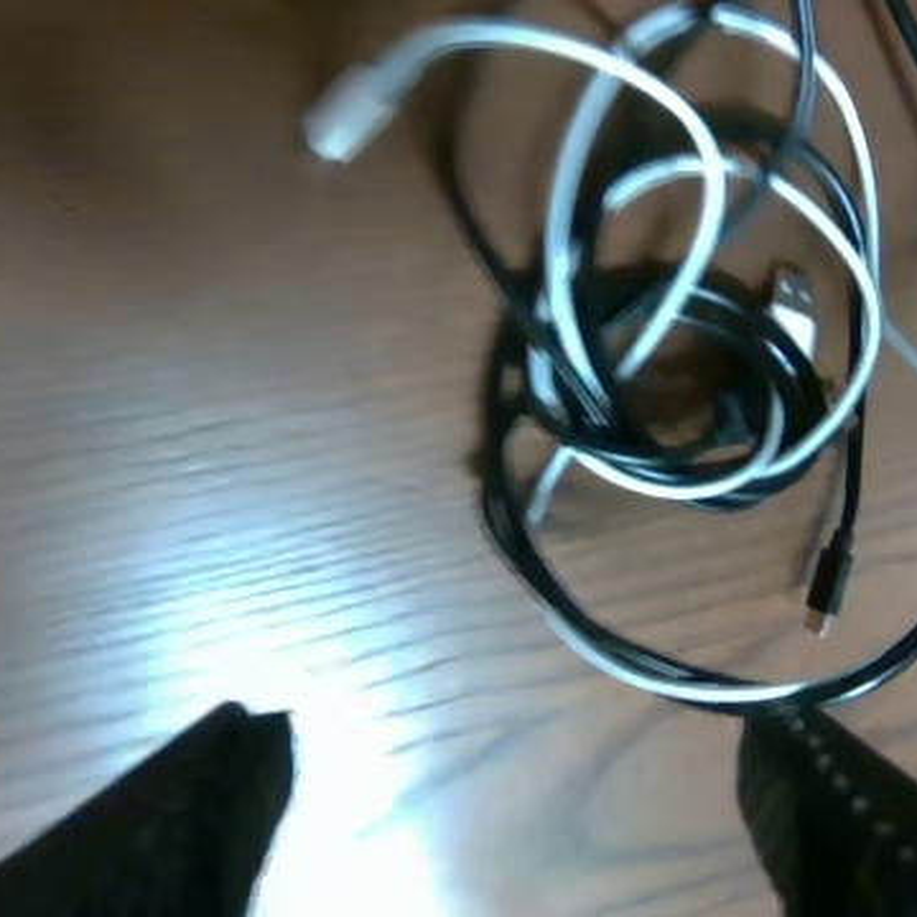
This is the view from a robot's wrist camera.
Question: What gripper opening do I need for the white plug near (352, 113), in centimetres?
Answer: 1.3cm

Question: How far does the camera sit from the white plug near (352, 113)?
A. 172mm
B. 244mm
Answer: A

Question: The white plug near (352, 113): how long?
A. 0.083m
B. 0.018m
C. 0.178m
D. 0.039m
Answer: B

